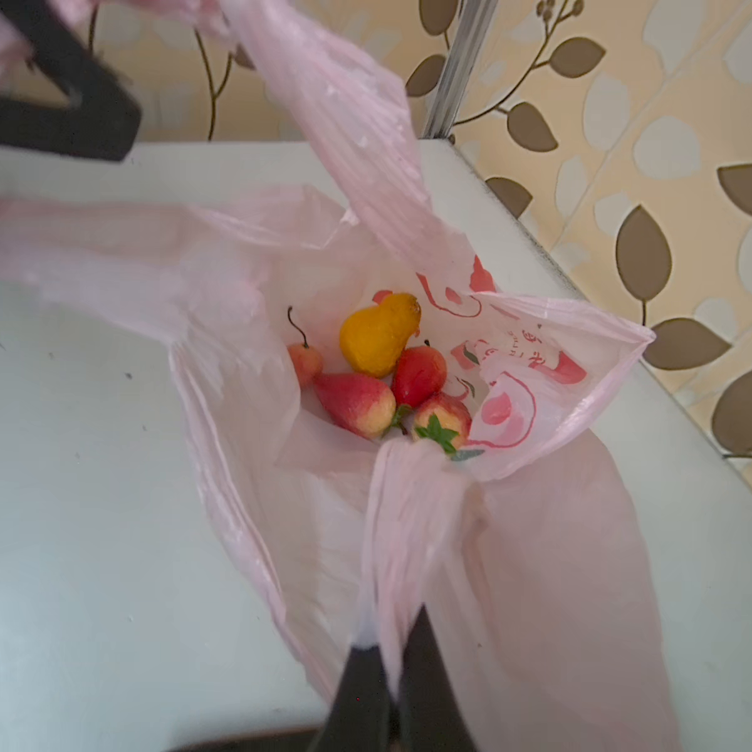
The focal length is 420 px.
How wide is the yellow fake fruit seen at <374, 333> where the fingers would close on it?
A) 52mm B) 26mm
A)
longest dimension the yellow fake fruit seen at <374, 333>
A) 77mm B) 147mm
A)
